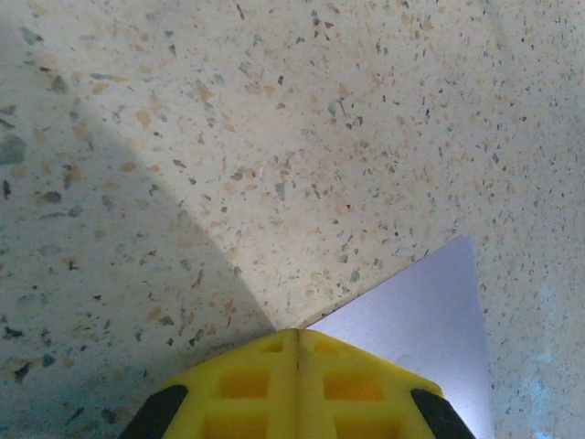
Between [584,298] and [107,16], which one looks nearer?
[107,16]

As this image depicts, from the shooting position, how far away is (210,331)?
0.271 feet

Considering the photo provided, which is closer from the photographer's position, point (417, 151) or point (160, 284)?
point (160, 284)

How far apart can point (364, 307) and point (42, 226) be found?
0.277 feet

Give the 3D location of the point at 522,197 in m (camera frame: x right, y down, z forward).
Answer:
(0.101, -0.010, 0.155)

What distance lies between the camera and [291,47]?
9.0cm

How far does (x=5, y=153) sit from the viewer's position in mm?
61

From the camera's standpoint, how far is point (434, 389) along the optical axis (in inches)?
2.52

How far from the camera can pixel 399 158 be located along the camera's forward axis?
0.370 ft

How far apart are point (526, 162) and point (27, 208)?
179 millimetres

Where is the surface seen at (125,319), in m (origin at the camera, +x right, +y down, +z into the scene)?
(-0.034, 0.021, 0.073)

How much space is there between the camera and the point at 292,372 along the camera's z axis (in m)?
0.069

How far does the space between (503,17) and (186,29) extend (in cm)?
13.0

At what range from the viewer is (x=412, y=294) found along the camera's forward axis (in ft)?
0.393

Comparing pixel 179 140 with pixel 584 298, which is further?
pixel 584 298

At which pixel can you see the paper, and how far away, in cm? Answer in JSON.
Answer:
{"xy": [429, 319], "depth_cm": 12.6}

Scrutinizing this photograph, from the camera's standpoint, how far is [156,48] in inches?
2.87
